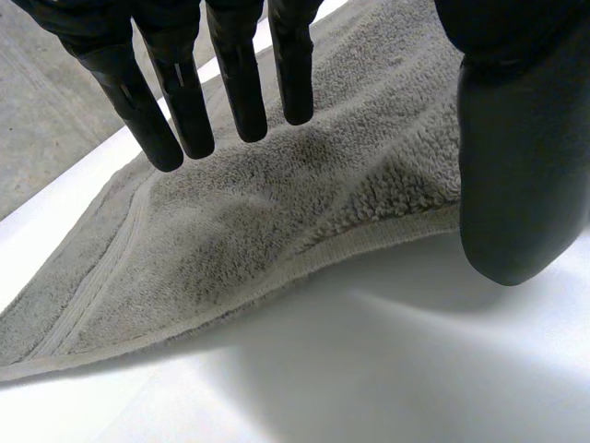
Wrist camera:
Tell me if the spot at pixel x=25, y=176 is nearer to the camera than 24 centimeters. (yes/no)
no
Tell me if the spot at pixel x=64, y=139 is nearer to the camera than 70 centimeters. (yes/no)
yes
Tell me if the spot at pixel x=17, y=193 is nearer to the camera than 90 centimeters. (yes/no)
yes
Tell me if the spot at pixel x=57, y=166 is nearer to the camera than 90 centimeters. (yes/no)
yes
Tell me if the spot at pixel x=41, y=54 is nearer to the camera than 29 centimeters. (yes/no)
no
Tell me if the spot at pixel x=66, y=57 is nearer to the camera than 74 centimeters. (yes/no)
yes
